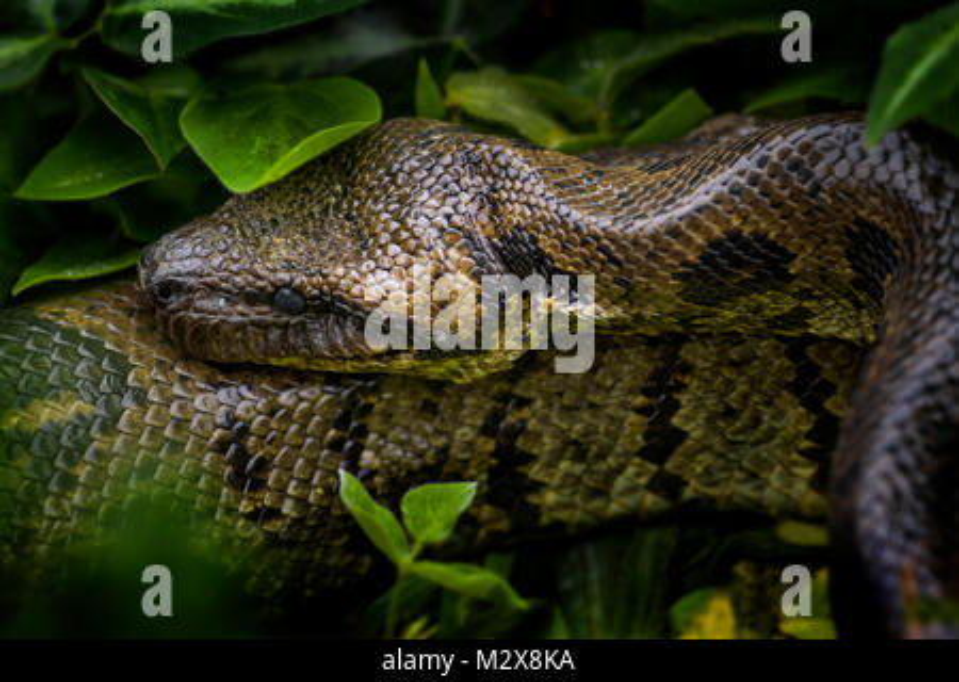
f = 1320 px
1. Need depth of point (314, 284) from the camera.
a: 41.3 centimeters
b: 94.9 centimeters
c: 62.6 centimeters
a
2. For this image, determine the depth of the small green sprout at (423, 533).
a: 37.3 centimeters
b: 118.6 centimeters
c: 80.6 centimeters
d: 54.8 centimeters
a
3. What's the z-distance of point (450, 352) from the camera?
a: 40.9 centimeters
b: 23.2 centimeters
a
4. Report the depth value at point (606, 380).
a: 63.4 centimeters
b: 42.8 centimeters
b
5. What is the distance between the camera and point (197, 254)?
a: 15.5 centimeters
b: 42.5 centimeters
c: 70.3 centimeters
d: 25.7 centimeters
b
6. how far apart the small green sprout at (423, 533) and point (314, 284)
a: 9.0 centimeters
b: 4.6 centimeters
c: 2.4 centimeters
a
